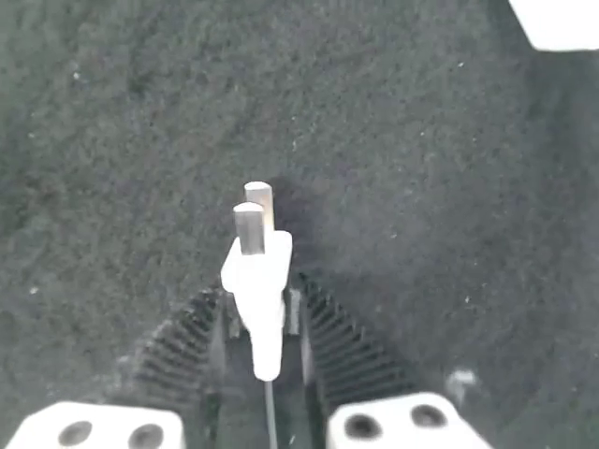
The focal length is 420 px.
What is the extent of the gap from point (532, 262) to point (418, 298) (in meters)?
0.035

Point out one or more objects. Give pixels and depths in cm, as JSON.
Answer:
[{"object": "black table", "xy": [113, 111], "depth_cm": 10.3}, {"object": "white plug", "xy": [257, 271], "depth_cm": 10.7}]

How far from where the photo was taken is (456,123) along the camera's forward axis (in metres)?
0.112

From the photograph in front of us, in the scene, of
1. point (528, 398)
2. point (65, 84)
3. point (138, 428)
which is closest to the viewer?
point (138, 428)

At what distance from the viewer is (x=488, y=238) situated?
0.122 m

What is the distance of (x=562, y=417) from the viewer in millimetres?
144

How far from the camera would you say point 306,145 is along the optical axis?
11.0 cm

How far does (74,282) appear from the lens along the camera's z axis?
11.4 cm

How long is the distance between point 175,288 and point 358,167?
0.060 metres

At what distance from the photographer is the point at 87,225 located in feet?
0.362

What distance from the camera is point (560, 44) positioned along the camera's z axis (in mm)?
109

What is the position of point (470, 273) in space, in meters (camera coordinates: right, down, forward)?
(0.052, 0.016, 0.125)

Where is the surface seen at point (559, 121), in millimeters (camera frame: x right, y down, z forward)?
(71, -26, 115)

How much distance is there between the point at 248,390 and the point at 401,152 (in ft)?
0.269

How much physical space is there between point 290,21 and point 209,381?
8.3 centimetres

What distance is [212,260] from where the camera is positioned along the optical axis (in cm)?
11.6

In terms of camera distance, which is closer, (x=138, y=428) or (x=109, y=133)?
(x=138, y=428)

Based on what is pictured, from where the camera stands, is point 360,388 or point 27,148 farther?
point 27,148
